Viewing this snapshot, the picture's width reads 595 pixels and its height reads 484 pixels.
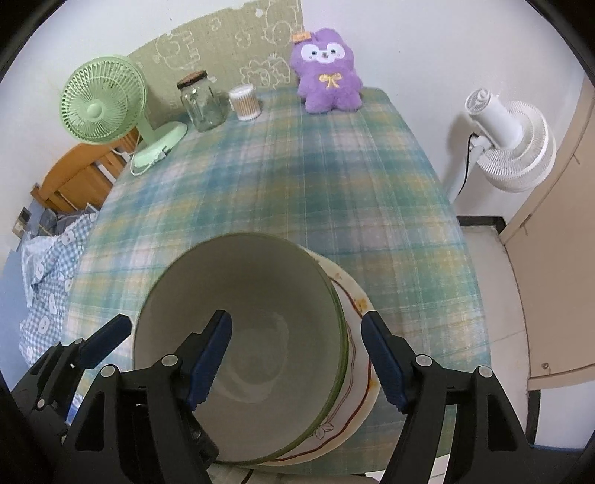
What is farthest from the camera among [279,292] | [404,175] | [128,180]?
[128,180]

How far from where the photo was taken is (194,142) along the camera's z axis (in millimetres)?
432

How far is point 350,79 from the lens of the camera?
345 mm

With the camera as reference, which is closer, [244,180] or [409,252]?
[409,252]

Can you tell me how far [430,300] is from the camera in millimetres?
210

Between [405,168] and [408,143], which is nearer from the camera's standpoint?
[405,168]

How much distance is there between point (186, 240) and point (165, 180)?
18.3 centimetres

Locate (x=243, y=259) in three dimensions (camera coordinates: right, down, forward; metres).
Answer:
(-0.032, 0.003, 0.138)

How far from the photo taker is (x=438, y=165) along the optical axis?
669 millimetres

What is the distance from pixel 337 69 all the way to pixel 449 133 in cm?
46.3

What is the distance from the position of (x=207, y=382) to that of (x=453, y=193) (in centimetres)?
76.2

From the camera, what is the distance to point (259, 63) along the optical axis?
406mm

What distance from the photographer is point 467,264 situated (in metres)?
0.22

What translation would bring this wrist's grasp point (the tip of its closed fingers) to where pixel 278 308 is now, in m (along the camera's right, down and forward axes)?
(-0.012, -0.003, 0.012)

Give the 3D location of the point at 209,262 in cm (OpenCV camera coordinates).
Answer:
(-5.5, 0.4, 13.9)

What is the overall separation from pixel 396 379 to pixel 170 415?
7.5cm

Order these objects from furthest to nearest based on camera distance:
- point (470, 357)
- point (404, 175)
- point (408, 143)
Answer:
point (408, 143)
point (404, 175)
point (470, 357)

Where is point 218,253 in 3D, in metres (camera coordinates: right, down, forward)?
(-0.049, -0.001, 0.138)

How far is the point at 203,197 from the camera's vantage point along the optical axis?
0.33 metres

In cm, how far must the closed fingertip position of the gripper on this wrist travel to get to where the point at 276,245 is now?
4.4

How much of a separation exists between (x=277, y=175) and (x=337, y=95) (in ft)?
0.73

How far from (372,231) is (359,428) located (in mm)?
215

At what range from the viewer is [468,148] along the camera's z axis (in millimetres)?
423

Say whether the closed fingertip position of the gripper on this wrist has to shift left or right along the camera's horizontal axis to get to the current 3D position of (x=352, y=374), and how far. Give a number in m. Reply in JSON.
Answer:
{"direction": "right", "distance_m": 0.040}

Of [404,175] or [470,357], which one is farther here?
[404,175]

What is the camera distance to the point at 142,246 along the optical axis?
312mm

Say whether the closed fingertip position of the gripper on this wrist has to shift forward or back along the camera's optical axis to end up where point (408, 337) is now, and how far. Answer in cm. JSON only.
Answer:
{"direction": "forward", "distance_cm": 7.0}
